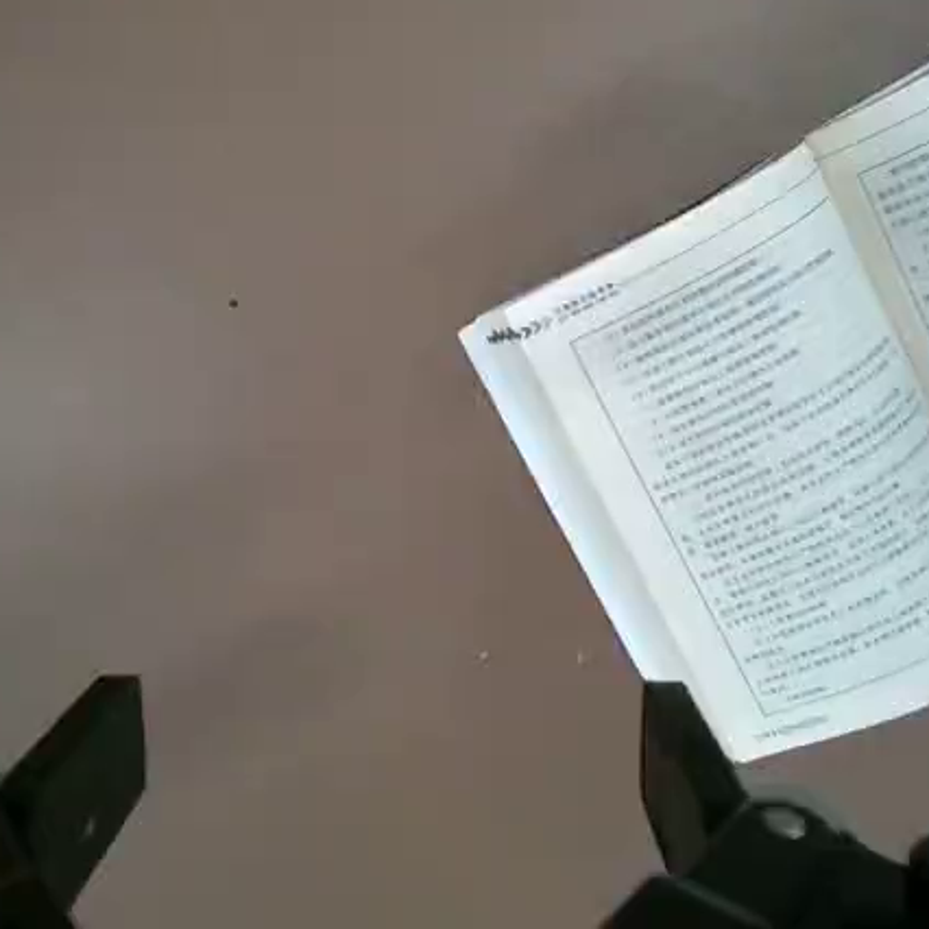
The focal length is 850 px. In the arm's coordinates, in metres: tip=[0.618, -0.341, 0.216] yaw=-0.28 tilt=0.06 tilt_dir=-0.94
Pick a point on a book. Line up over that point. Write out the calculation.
Book: pixel (823, 421)
Spot straight below the gripper: (407, 451)
Offset right in the picture: about 0.167 m
Offset up in the picture: about 0.018 m
Picture right, in the arm's axes = (cos(yaw), sin(yaw)) = (cos(-0.28), sin(-0.28)) = (0.961, -0.276)
Picture up, in the arm's axes = (-sin(yaw), cos(yaw)) = (0.276, 0.961)
Move = offset right * picture right + offset up * picture up = 0.167 * (0.961, -0.276) + 0.018 * (0.276, 0.961) = (0.165, -0.029) m
New position = tip + move = (0.618, -0.341) + (0.165, -0.029) = (0.783, -0.370) m
Length of the move = sqrt(0.165^2 + (-0.029)^2) = 0.168 m
Lined up to begin with (within 0.02 m)? 0.168 >= 0.02, so no
